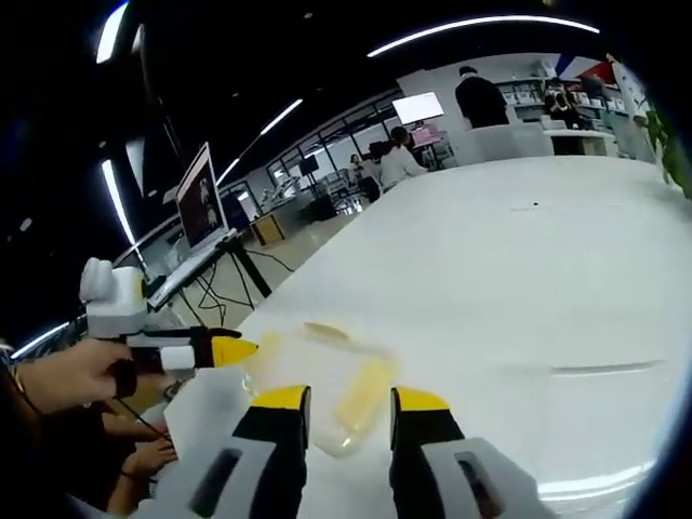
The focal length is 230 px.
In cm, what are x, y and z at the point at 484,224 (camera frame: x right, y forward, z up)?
(22.6, 32.1, 8.4)

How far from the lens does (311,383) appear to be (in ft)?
0.702

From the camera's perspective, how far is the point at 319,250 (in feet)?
1.871

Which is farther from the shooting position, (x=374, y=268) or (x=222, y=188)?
(x=222, y=188)

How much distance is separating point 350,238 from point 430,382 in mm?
422

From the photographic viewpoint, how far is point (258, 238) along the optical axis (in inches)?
186.60

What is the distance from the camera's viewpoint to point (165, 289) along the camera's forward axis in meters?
0.367

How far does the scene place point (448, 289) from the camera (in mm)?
243

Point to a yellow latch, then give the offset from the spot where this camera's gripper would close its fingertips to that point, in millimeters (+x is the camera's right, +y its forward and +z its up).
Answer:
(368, 391), offset (6, 51, -46)

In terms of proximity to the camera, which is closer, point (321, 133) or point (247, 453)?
point (247, 453)

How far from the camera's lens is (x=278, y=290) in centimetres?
46.6

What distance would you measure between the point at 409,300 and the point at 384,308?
0.031 m

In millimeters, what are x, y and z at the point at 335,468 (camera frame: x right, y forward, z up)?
(-9, 125, -146)

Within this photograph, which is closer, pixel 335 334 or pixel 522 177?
pixel 335 334

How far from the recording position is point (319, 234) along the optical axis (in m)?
3.536

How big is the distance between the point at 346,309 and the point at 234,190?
596.3 centimetres

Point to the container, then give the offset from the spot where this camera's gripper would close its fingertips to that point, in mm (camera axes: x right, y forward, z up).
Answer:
(348, 376), offset (-11, 75, -42)

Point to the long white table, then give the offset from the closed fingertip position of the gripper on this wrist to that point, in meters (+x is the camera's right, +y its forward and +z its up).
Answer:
[519,260], offset (0.196, 0.090, 0.074)

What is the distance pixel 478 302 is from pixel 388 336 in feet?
0.331

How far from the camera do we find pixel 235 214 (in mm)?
5057
